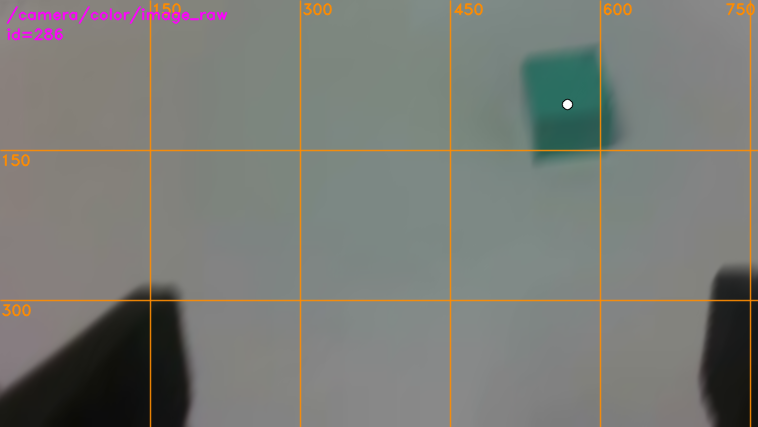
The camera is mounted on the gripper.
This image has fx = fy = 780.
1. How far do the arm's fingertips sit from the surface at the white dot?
About 287 mm.
